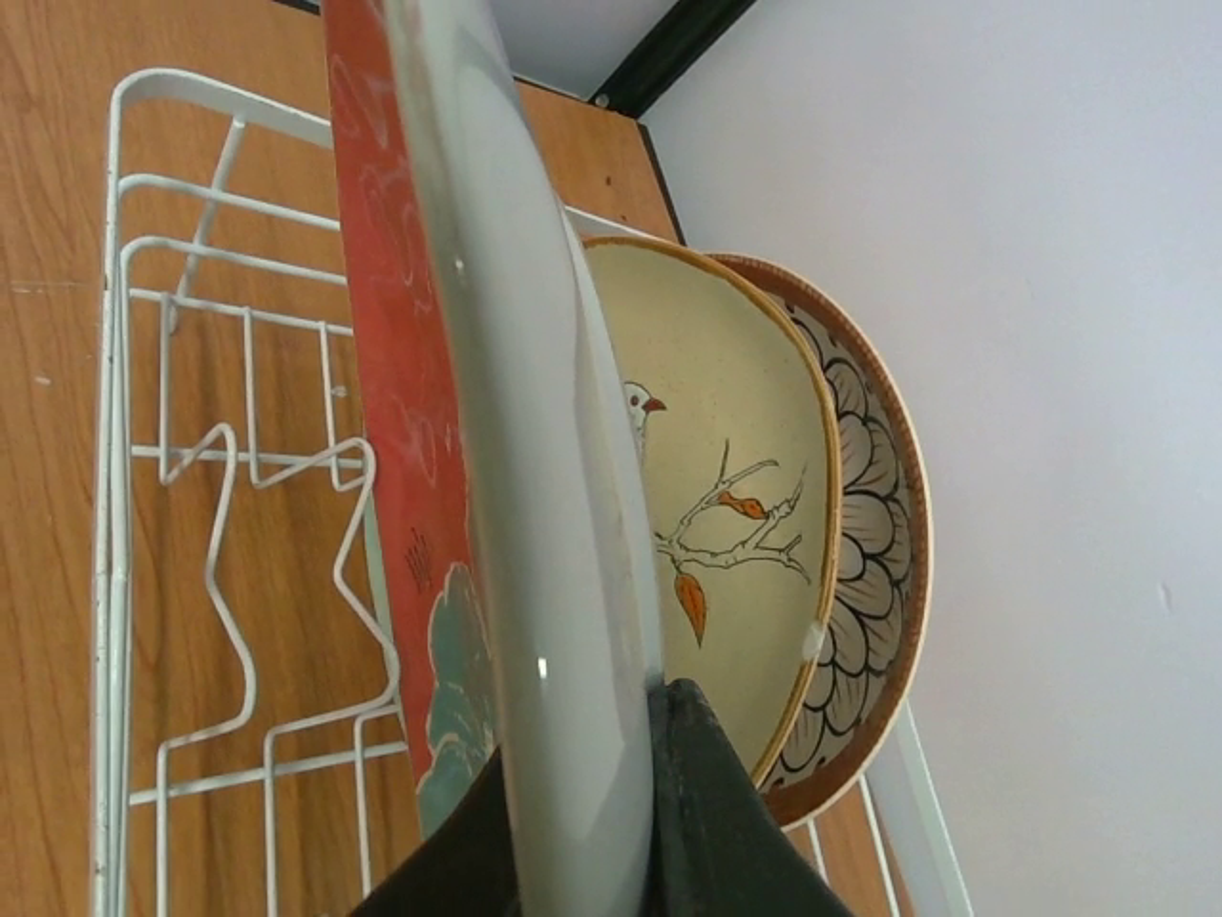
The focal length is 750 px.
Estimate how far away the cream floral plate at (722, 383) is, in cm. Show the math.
Actual span ≈ 13.3 cm
Edges: (695, 254), (786, 735)
Apparent span = √((786 - 695)² + (735 - 254)²) = 490 px
Depth = focal length · actual span / apparent span = 750 · 13.3 / 490 = 20.4 cm
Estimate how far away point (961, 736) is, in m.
0.448
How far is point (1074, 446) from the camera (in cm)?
39.9
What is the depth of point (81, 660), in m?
0.238
